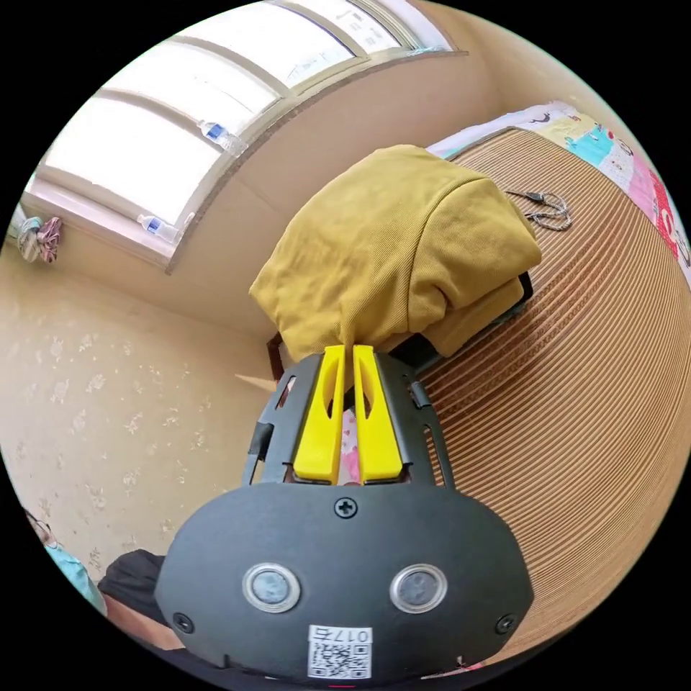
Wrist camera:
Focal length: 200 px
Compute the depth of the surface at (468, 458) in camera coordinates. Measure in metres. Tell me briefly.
0.175 meters, roughly.

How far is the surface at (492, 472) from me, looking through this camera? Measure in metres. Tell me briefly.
0.156 meters or so.

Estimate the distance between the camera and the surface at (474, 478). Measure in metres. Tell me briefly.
0.165 meters or so.

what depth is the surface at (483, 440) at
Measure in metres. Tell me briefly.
0.172 meters.

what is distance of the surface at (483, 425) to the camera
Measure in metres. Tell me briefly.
Estimated at 0.176 meters.

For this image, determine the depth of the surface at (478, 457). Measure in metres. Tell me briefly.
0.170 meters, roughly.

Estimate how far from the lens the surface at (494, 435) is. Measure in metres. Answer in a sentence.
That's 0.166 meters.

